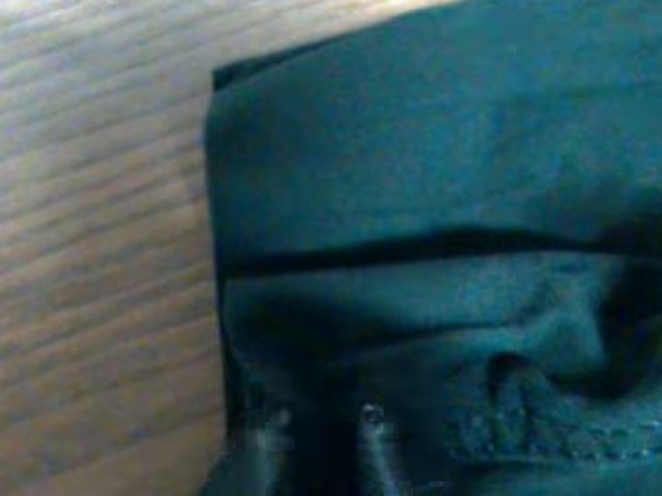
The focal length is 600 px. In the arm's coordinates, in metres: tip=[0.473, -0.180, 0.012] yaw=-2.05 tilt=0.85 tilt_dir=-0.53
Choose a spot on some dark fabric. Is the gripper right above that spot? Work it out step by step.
Dark fabric: pixel (567, 168)
Where the gripper would land: (320, 439)
Gap right in the picture ≈ 0.054 m
Gap up in the picture ≈ 0.057 m
Picture right, in the arm's axes = (cos(yaw), sin(yaw)) = (cos(-2.05), sin(-2.05)) = (-0.461, -0.887)
Picture up, in the arm's axes = (-sin(yaw), cos(yaw)) = (0.887, -0.461)
Move = gap right * picture right + gap up * picture up = 0.054 * (-0.461, -0.887) + 0.057 * (0.887, -0.461) = (0.026, -0.074) m
Goal = tip + move = (0.473, -0.180) + (0.026, -0.074) = (0.499, -0.254) m
Distance to move = sqrt(0.026^2 + (-0.074)^2) = 0.078 m
Lined up (within 0.02 m)? 0.078 >= 0.02, so no
